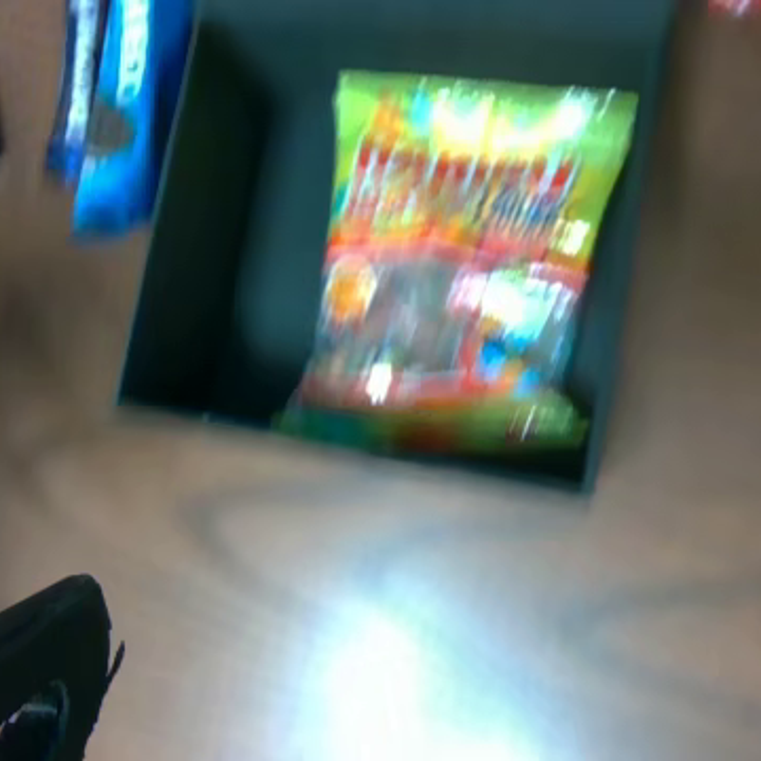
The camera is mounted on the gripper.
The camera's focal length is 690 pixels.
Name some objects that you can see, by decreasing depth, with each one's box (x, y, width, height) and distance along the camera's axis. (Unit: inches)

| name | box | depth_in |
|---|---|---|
| dark blue white packet | [44, 0, 66, 184] | 14.6 |
| black open box | [118, 0, 561, 490] | 13.9 |
| dark blue white packet | [72, 0, 120, 237] | 13.6 |
| colorful snack bag | [281, 72, 355, 378] | 12.5 |

